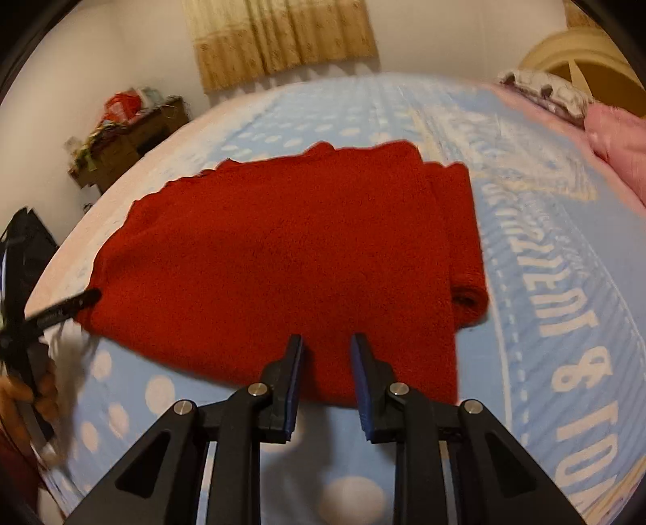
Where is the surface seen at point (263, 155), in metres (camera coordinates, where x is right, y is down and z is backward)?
(-0.091, -0.180, -0.325)

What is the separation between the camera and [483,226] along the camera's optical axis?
0.16m

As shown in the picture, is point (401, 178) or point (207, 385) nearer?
point (207, 385)

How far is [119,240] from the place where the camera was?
21.3 centimetres

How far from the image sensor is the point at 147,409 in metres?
0.12

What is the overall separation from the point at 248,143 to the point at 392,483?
0.47 meters

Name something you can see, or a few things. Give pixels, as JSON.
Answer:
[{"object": "pink pillow", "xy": [617, 145]}]

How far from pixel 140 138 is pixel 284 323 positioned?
2225mm

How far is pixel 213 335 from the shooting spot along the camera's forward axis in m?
0.13

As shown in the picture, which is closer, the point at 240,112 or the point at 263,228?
the point at 263,228

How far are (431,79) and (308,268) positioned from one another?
1022mm

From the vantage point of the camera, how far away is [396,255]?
0.14 metres

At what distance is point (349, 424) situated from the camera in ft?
0.32

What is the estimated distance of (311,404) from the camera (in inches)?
4.24

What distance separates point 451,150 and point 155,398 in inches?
14.62

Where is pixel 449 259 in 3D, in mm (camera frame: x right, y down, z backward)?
(71, -11, -129)

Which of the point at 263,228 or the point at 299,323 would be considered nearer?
the point at 299,323

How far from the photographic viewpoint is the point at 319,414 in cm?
10.3
